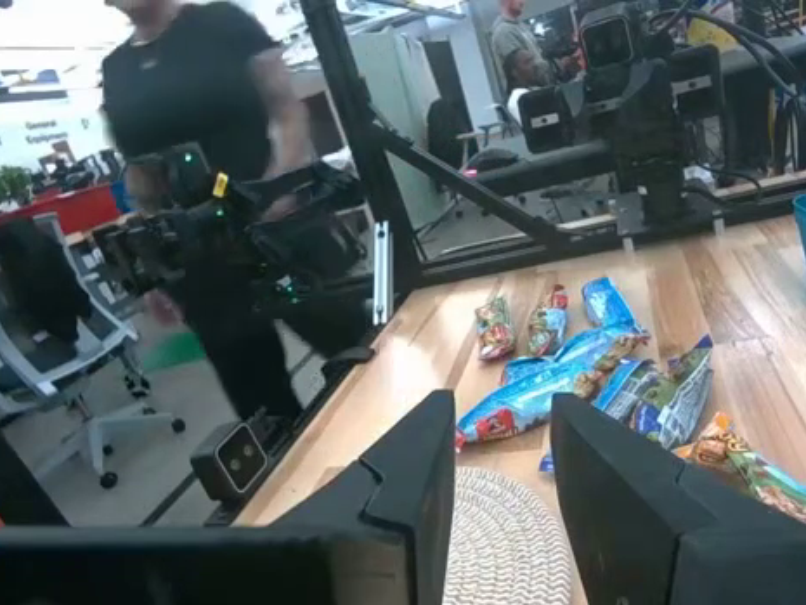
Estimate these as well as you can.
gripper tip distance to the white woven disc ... 0.222 m.
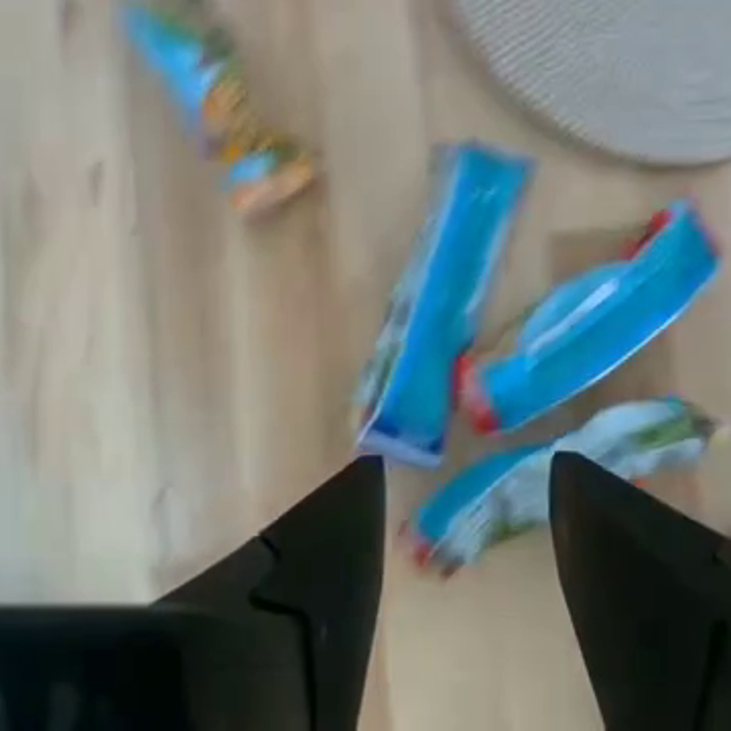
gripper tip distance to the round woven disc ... 0.257 m.
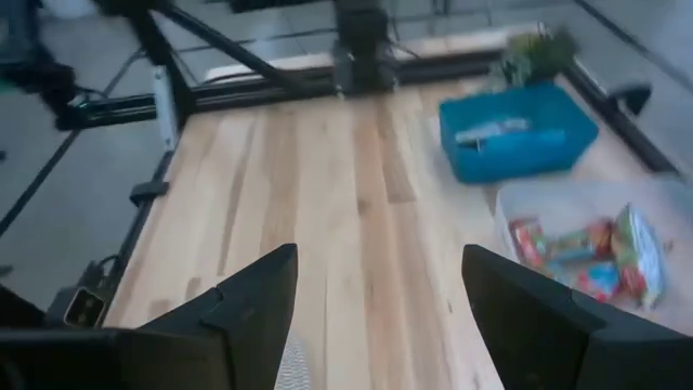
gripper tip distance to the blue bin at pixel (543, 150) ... 0.438 m.
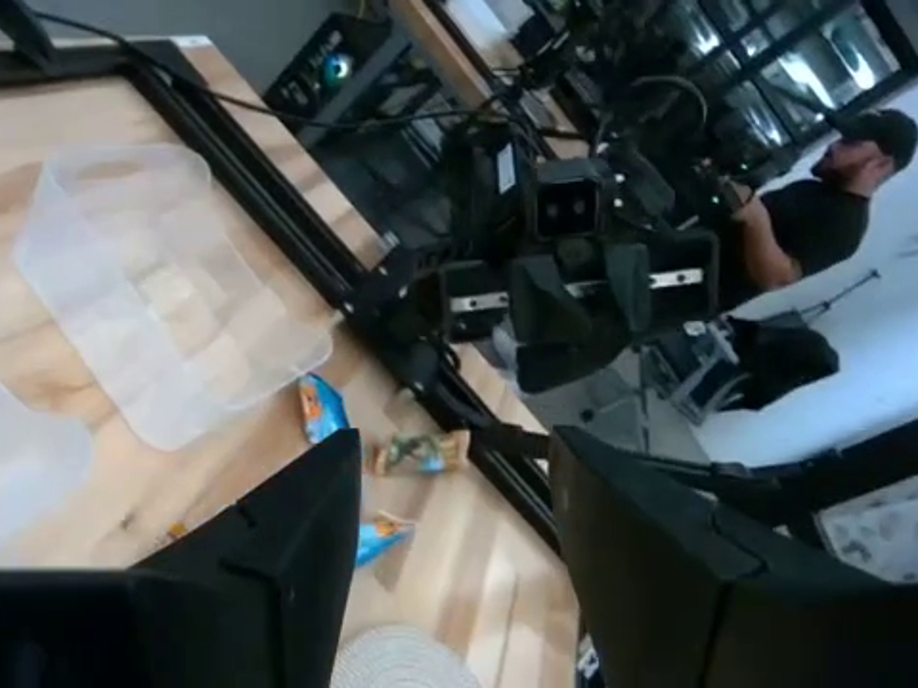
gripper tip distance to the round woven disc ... 0.398 m.
